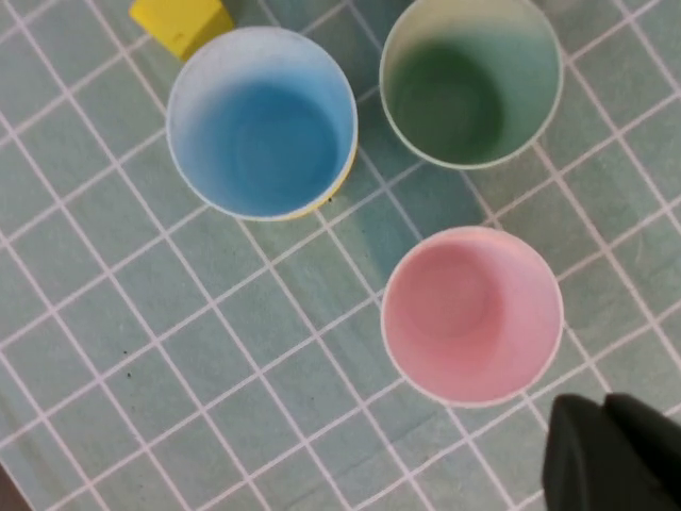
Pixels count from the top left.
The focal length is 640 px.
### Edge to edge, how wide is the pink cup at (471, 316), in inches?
about 3.3 in

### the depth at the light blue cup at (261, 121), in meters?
about 0.335 m

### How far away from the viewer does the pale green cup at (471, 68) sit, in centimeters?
about 34.0 cm

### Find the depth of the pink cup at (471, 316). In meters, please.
about 0.344 m

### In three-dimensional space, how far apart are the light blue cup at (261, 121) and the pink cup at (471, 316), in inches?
about 6.0 in

